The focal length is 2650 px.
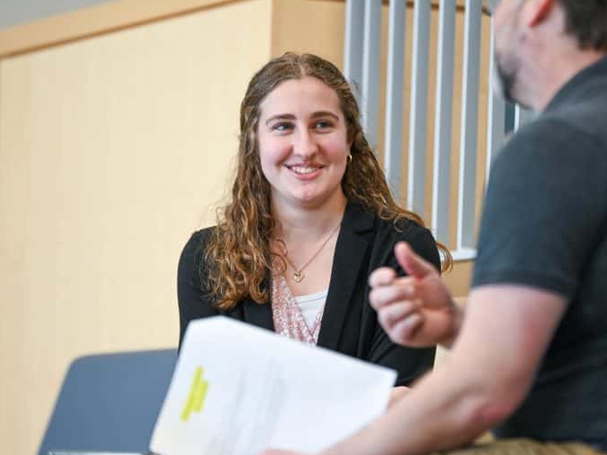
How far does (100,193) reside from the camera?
7735 mm

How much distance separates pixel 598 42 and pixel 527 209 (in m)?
0.37

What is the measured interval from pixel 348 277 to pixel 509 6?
1830 millimetres

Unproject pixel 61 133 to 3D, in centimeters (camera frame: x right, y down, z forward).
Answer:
(-72, -28, 793)

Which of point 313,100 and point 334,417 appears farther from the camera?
point 313,100

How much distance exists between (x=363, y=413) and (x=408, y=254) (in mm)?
256

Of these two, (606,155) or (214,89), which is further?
(214,89)

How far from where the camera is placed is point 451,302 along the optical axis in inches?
122

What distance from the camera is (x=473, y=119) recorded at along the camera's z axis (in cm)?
672

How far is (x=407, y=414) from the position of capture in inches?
103

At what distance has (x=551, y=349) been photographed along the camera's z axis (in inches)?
108

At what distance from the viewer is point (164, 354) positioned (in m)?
6.61

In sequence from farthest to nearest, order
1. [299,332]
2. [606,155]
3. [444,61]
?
1. [444,61]
2. [299,332]
3. [606,155]

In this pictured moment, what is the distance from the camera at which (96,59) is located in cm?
781

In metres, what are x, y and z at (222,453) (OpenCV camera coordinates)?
(-0.09, 0.24, 2.82)

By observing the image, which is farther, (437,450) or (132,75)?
(132,75)

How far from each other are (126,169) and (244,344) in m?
4.85

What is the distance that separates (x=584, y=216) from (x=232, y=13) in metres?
4.58

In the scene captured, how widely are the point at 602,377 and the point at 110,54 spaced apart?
5182mm

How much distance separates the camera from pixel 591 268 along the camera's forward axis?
2.65m

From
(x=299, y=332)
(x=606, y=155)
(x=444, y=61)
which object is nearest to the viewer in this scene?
(x=606, y=155)

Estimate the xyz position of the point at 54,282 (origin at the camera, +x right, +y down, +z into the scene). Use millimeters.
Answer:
(-739, 163, 7889)

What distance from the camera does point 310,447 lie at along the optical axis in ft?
9.15
